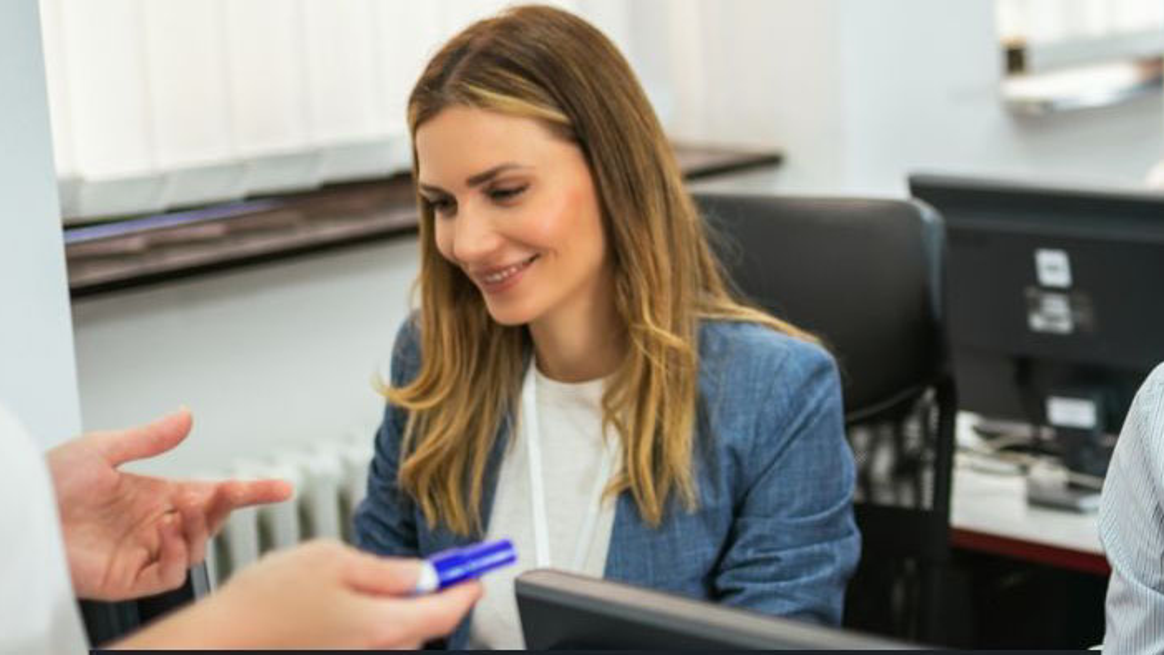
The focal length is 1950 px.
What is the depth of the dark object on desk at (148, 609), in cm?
191.1
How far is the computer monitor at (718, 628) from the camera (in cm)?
100.9
